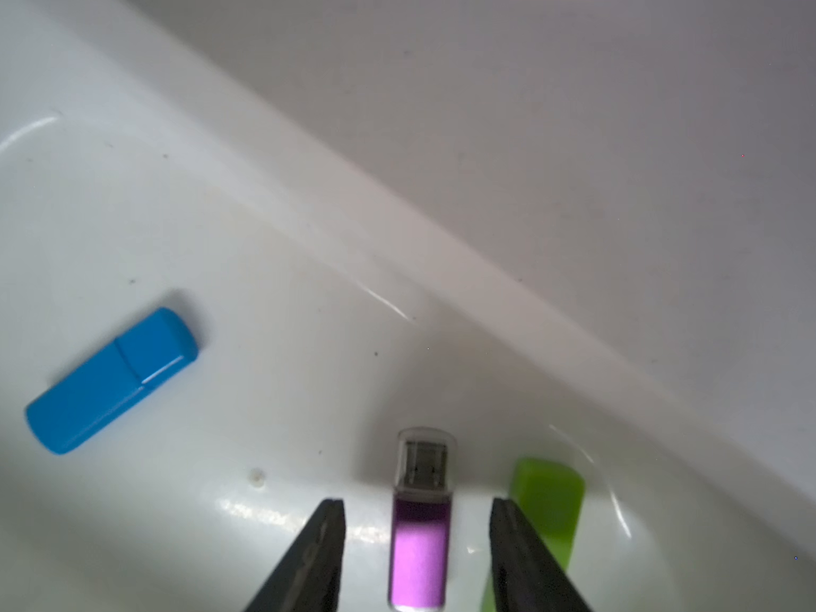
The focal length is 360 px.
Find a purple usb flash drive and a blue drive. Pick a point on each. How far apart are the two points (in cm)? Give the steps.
Purple usb flash drive: at (418, 551), depth ≈ 10.2 cm
Blue drive: at (113, 381), depth ≈ 10.3 cm
Gap across the image ≈ 9.9 cm
Depth gap = 10.3 − 10.2 = 0.1 cm
Straight-line distance = √(gap across the image² + depth gap²) = √(9.9² + 0.1²) = 9.9 cm
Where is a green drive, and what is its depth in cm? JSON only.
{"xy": [548, 507], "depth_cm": 10.1}
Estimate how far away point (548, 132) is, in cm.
9.7
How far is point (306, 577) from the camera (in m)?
0.07
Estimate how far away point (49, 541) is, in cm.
11.6
